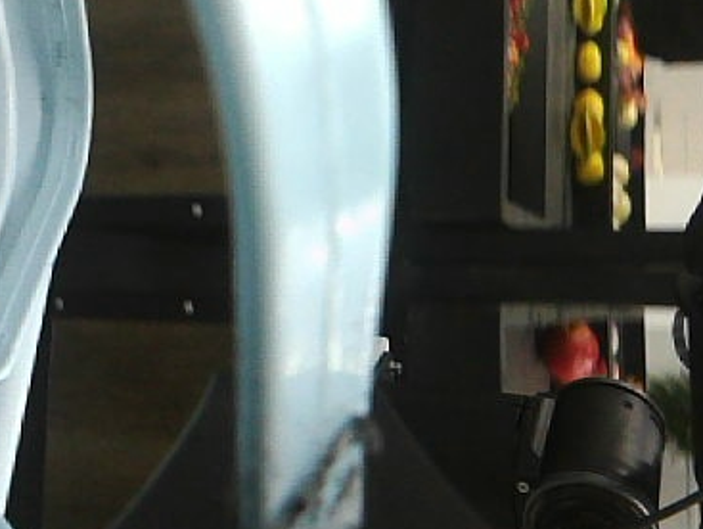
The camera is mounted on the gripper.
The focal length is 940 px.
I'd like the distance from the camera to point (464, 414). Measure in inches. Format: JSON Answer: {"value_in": 20.8}
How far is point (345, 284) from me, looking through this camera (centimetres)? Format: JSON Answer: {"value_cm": 8.1}
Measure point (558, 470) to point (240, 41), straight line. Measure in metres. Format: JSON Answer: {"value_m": 0.440}
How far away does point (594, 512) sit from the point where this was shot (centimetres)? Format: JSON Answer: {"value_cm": 45.6}
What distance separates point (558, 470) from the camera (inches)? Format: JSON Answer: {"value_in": 18.8}
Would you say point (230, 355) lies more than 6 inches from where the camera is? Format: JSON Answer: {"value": false}
